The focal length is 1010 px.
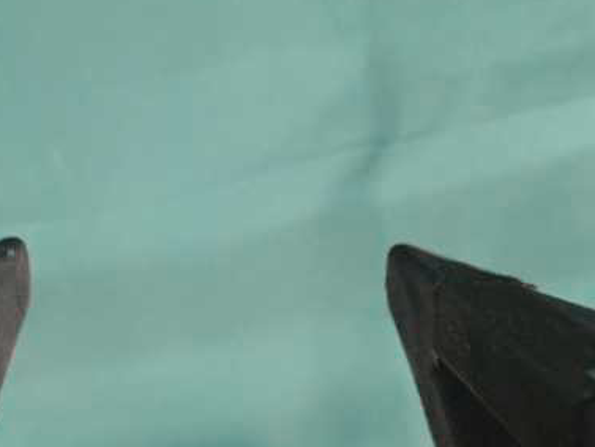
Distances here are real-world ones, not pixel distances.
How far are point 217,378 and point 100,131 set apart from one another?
13.9 cm

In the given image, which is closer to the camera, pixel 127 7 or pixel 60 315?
pixel 127 7

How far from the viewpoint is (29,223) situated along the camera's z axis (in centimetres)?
41.7

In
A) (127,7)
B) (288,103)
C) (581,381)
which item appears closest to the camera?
(581,381)

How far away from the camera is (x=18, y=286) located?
157 mm

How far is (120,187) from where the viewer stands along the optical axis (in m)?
0.42

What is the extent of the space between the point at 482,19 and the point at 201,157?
12.8 centimetres

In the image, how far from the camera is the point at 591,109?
1.483 ft

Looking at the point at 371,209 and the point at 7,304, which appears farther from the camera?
the point at 371,209

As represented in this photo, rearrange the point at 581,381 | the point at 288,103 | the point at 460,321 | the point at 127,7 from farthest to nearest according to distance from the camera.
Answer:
the point at 288,103 → the point at 127,7 → the point at 460,321 → the point at 581,381

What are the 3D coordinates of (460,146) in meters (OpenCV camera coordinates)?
(0.070, -0.034, 0.446)

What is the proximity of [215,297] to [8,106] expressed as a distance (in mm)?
129

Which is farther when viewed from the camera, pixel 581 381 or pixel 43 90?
pixel 43 90

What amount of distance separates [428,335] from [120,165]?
11.25 inches

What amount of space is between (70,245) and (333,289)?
0.405 feet

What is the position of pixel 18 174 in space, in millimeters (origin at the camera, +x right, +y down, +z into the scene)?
(-115, -20, 405)

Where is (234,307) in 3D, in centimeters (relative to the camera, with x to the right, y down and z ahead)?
(-2.9, 3.8, 46.0)

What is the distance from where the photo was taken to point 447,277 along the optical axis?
0.463 ft

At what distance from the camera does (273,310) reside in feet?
1.53

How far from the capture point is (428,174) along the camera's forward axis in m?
0.45

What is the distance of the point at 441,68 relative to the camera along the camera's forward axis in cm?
42.6

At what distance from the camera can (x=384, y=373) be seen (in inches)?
19.58

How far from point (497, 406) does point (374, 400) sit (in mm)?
389
